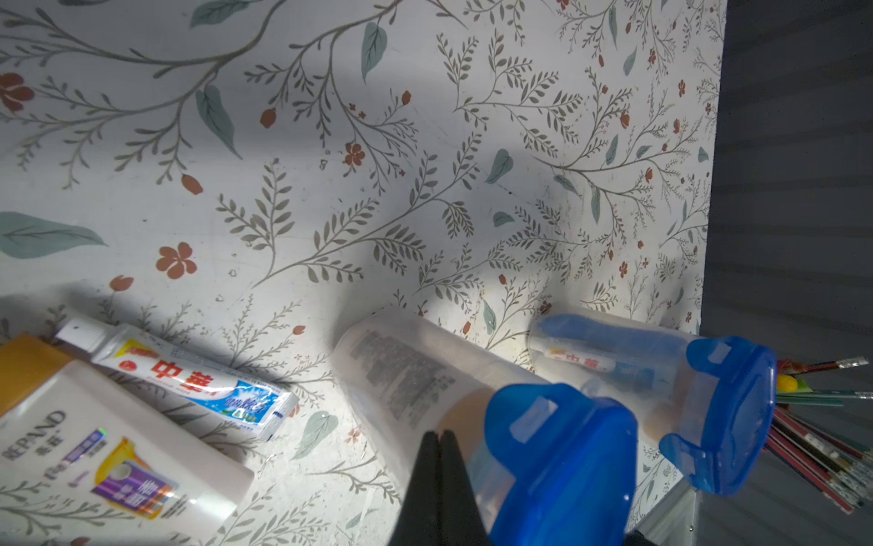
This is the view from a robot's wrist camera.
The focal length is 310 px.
- the toothpaste tube at (247, 401) lateral side: left
- the bottle at (86, 438) lateral side: left
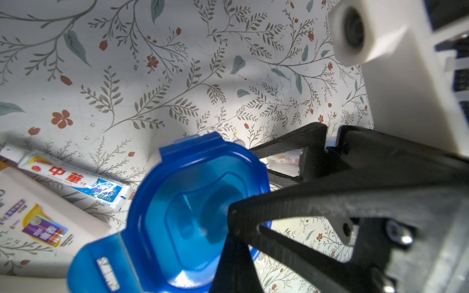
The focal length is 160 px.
- the toothpaste tube at (108, 190) lateral side: left
- the bottle at (56, 228) lateral side: left
